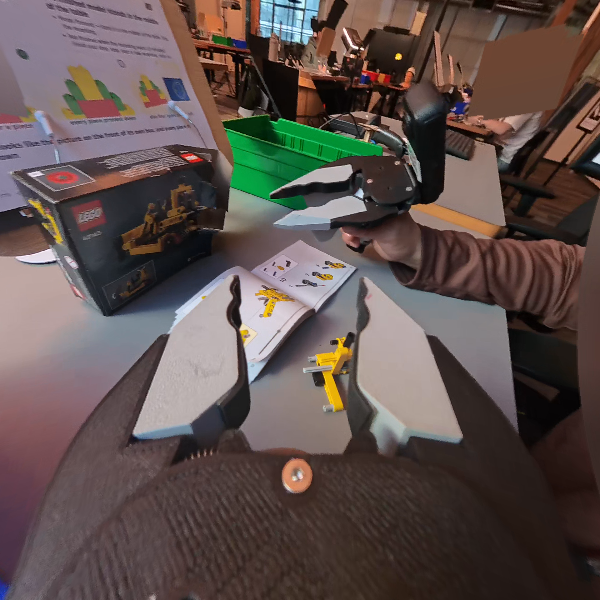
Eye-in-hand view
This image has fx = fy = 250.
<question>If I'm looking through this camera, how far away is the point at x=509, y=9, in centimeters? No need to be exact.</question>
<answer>445</answer>
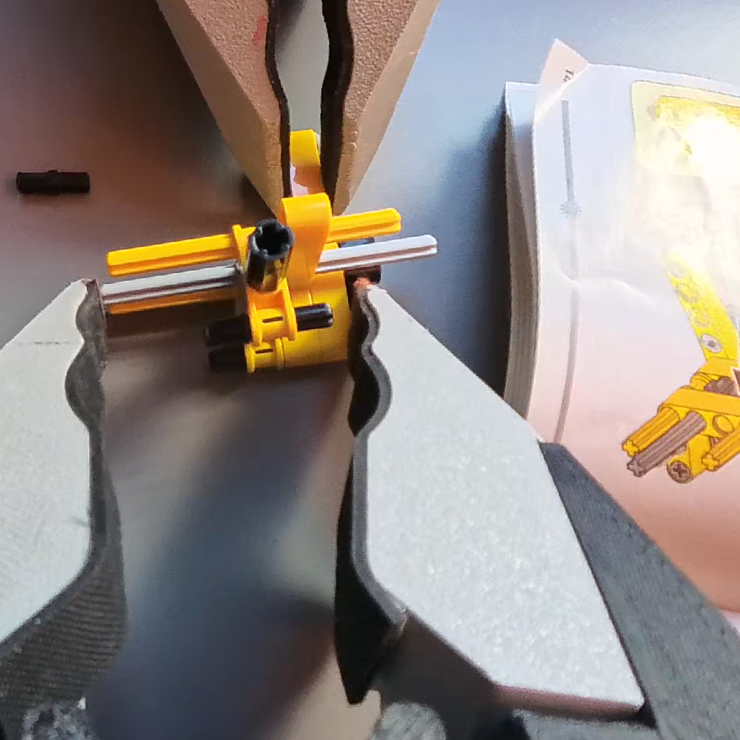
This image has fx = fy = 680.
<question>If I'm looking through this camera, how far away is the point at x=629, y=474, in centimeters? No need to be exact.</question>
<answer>14</answer>
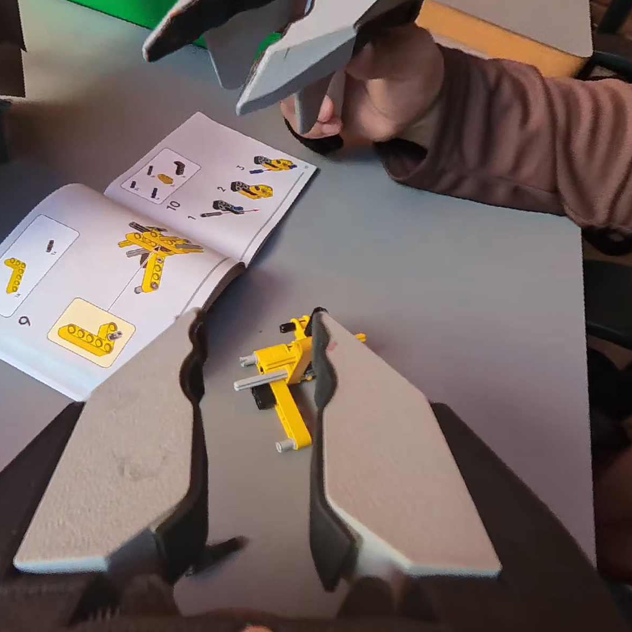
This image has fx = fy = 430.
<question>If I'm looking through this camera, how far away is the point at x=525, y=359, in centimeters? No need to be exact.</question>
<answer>28</answer>
